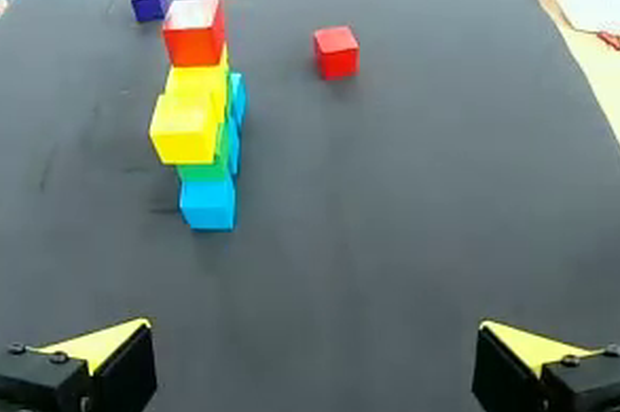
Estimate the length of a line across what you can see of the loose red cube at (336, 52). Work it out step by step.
Real size ≈ 4.8 cm
Edge pixels: (336, 26), (336, 81)
Apparent size = 81 - 26 = 55 px
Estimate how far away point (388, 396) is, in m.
0.233
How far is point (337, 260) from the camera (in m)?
0.284
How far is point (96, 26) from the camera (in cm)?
43.5
